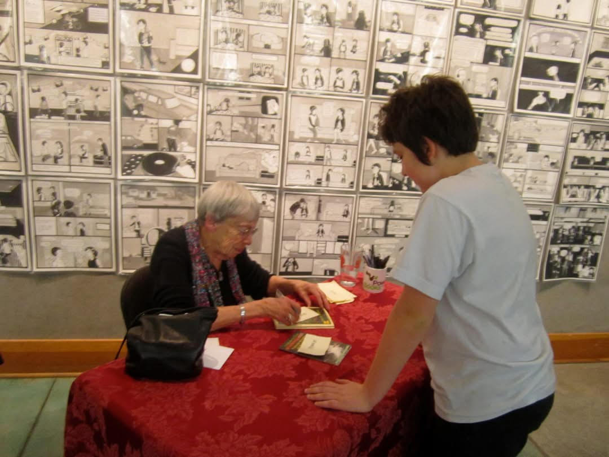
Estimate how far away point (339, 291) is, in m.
1.732
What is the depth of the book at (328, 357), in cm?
126.7
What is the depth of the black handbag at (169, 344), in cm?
104.4
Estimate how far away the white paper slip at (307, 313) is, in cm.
153.2
